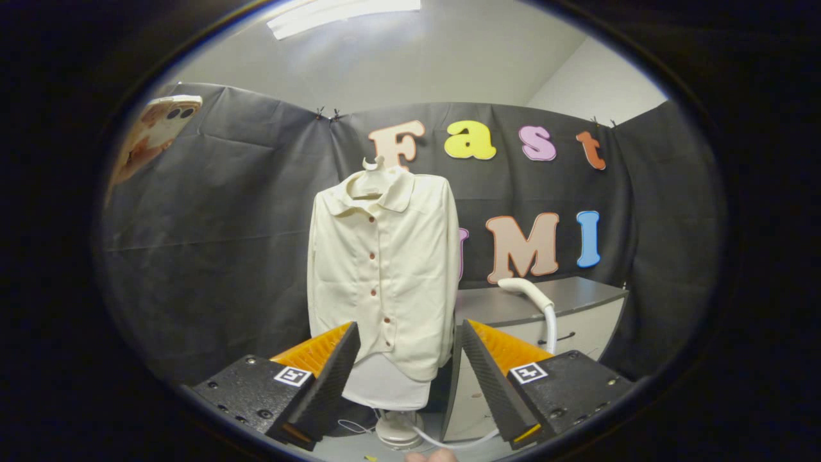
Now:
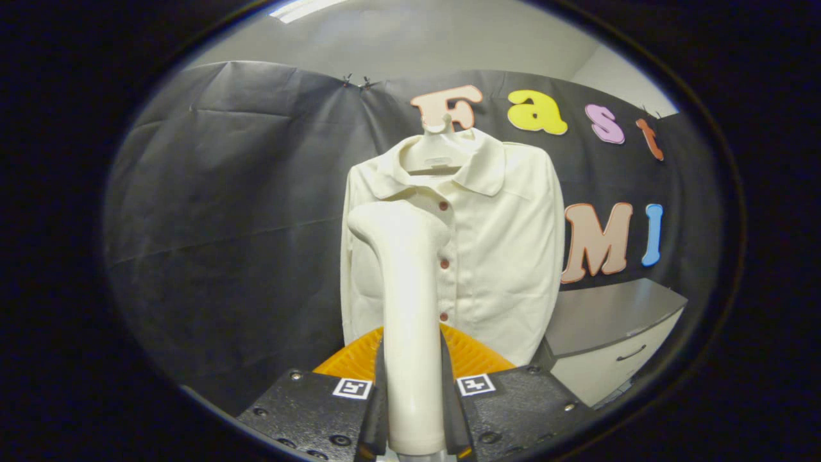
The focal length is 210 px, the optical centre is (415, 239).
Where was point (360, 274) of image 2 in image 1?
[320, 266]
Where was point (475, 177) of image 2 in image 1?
[391, 200]
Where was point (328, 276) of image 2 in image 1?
[298, 274]
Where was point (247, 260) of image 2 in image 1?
[239, 257]
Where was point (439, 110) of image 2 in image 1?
[389, 143]
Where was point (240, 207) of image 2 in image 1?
[236, 218]
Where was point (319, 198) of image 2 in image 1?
[293, 215]
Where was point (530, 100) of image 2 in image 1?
[465, 130]
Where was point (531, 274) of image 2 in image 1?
[427, 261]
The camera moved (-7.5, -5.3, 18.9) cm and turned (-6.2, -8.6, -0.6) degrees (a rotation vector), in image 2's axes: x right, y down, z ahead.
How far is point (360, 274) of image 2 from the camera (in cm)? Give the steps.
Match in image 1: (320, 266)
Lens distortion: too large to triangulate
Estimated depth ~ 37.3 cm
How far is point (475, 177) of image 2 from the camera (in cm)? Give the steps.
Match in image 1: (391, 200)
Lens distortion: too large to triangulate
Estimated depth ~ 29.8 cm
